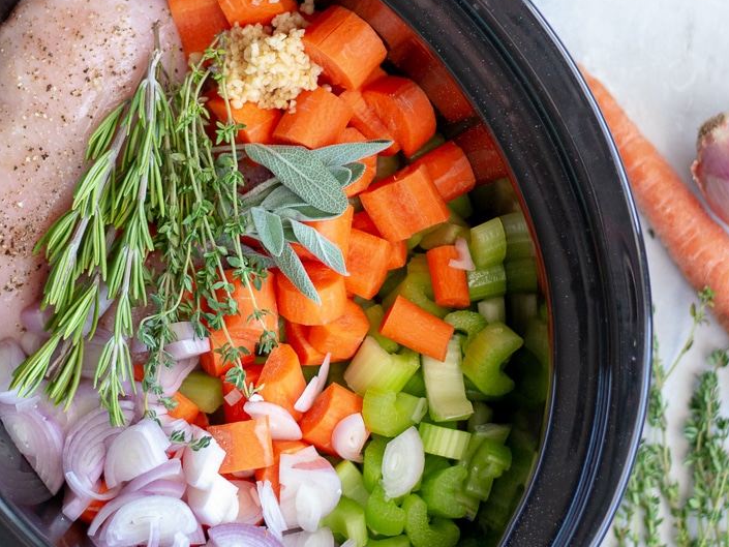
What is the distance between the camera and the minced garlic located at <268, 63> in centimetres? Roughly is fine. Say it as you would aloud.
forty-seven centimetres

Work out how far the surface at <458, 332> is from the camera's viewpoint. Give it in centimetres. Roughly is fine. Say it as you would aloud.
forty-nine centimetres

Tell me the distance from the viewpoint to the raw chicken breast located at <41, 130>. Give it in centimetres. Roughly is fine. Say it as you would aloud.
forty-eight centimetres

Estimate the distance from the camera to the surface at <63, 393>. Give it in centimetres. Roughly is fine. Say it as you would aloud.
forty-eight centimetres

